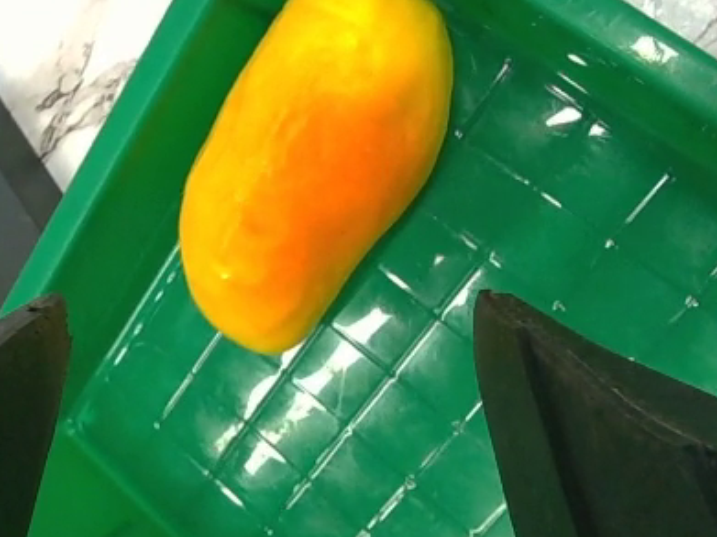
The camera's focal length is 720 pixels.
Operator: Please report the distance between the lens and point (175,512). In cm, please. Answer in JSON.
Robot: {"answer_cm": 27.6}
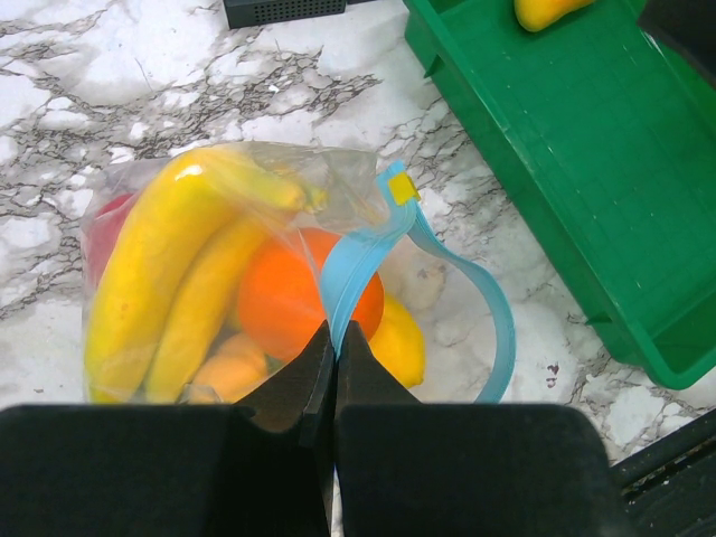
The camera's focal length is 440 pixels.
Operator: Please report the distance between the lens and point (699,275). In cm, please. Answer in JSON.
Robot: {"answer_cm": 39.4}
